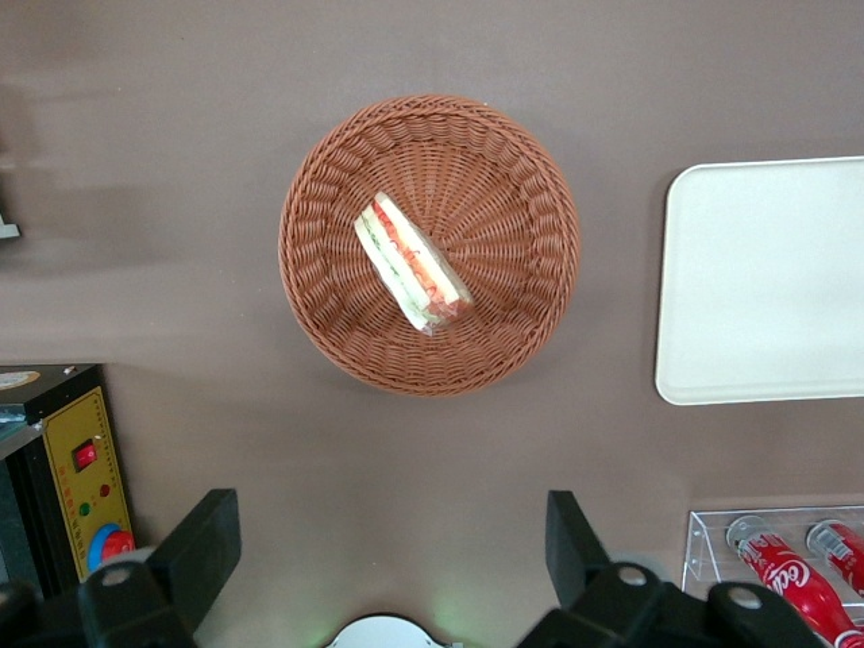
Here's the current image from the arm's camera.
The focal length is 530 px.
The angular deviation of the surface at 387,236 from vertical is 47°.
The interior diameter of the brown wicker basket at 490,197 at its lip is 27.3 cm.
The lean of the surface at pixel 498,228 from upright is 87°.
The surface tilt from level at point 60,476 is 89°.
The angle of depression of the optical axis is 75°.
